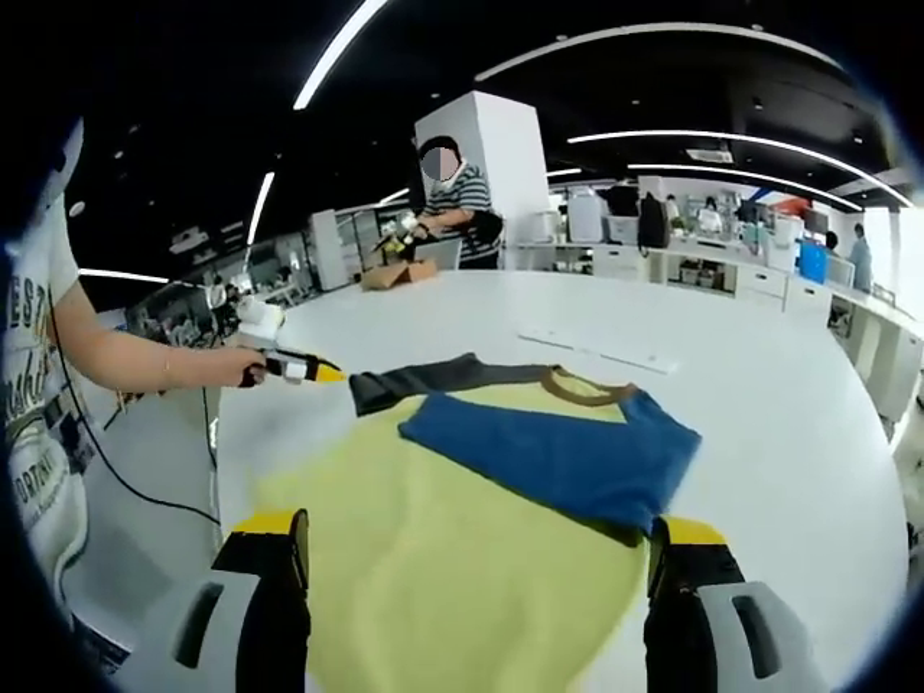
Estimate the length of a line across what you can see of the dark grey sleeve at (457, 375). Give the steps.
Physical span ≈ 24.8 cm
Edges: (355, 396), (513, 365)
Span in the image = √((513 - 355)² + (396 - 365)²) = 161 px
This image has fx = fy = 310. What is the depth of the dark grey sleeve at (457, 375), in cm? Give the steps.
Depth = focal length × physical span / span in the image = 310 × 24.8 / 161 = 47.8 cm
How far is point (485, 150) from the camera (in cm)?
243.0
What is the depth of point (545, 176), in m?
3.132
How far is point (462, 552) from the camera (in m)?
0.202
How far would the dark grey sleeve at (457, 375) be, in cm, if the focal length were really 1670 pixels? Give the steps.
Depth = focal length × physical span / span in the image = 1670 × 24.8 / 161 = 257.2 cm
